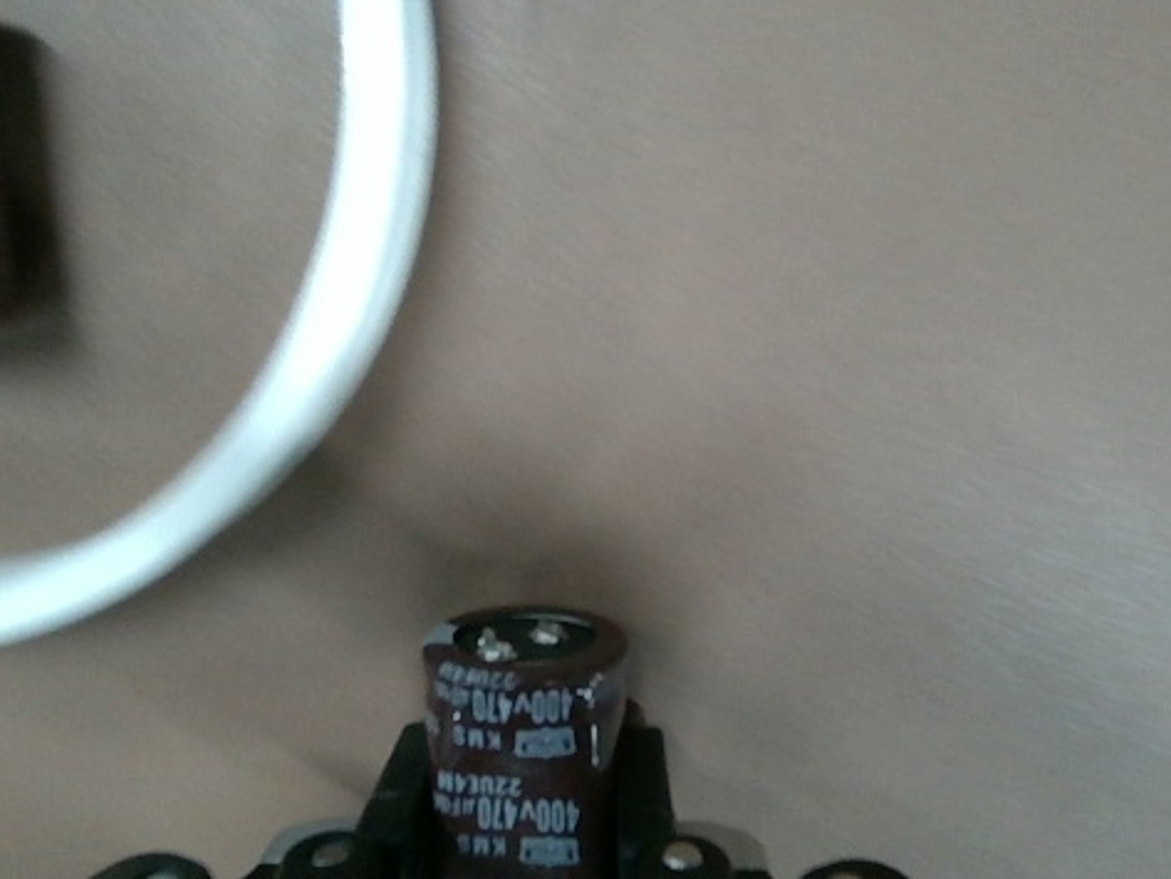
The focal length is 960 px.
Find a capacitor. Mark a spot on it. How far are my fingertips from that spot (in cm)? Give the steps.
Where the fingertips would meet: pixel (529, 816), depth ≈ 16.4 cm
Capacitor: pixel (523, 803), depth ≈ 12.8 cm
Forward = object depth - fingertip depth = 12.8 - 16.4 = -3.6 cm
Right of the fingertips ≈ 0.2 cm
Down from the fingertips ≈ -1.6 cm
Distance = √(forward² + right² + down²) = √((-3.6)² + 0.2² + (-1.6)²) = 3.9 cm
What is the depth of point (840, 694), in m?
0.16
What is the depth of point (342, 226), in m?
0.12
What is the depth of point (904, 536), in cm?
15.5
